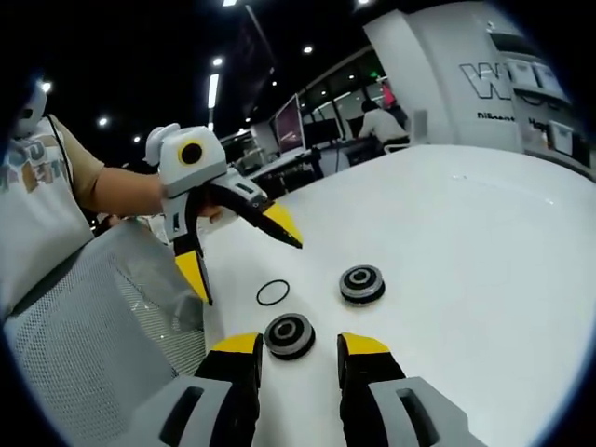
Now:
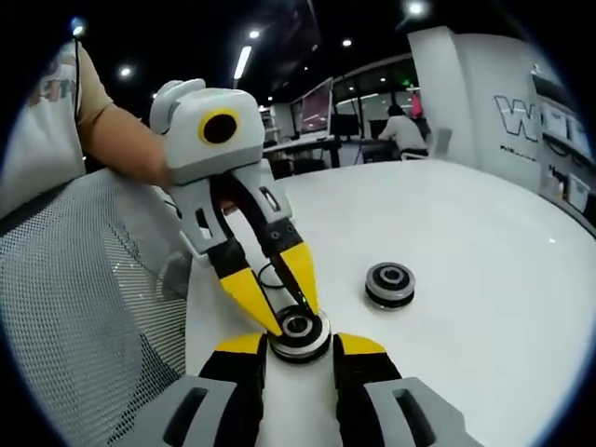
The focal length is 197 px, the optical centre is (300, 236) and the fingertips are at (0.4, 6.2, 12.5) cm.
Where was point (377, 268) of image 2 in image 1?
[348, 273]
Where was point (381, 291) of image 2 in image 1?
[352, 291]
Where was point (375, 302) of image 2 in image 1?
[350, 301]
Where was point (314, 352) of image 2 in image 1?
[301, 348]
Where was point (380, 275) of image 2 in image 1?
[349, 278]
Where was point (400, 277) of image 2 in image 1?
[367, 276]
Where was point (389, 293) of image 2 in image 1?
[360, 292]
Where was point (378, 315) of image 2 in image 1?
[355, 311]
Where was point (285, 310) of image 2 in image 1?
[277, 319]
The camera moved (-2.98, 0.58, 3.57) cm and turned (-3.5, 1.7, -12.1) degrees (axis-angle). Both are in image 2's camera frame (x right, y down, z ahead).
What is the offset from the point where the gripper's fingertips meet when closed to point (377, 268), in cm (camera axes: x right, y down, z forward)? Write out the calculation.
Match in image 1: (348, 273)
Lens distortion: too large to triangulate
Depth ≈ 15.6 cm
Right of the camera ≈ 6.5 cm
Down from the camera ≈ 2.7 cm
From the fingertips = (right, down, depth) - fingertips = (6.5, 2.7, 15.6) - (0.4, 6.2, 12.5) = (6.1, -3.5, 3.1) cm
Between the fingers? no
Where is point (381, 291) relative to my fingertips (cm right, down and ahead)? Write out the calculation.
Match in image 1: (352, 291)
Lens distortion: too large to triangulate
Depth ≈ 13.4 cm
Right of the camera ≈ 6.0 cm
Down from the camera ≈ 4.1 cm
From the fingertips = (right, down, depth) - fingertips = (6.0, 4.1, 13.4) - (0.4, 6.2, 12.5) = (5.6, -2.1, 0.9) cm
Between the fingers? no
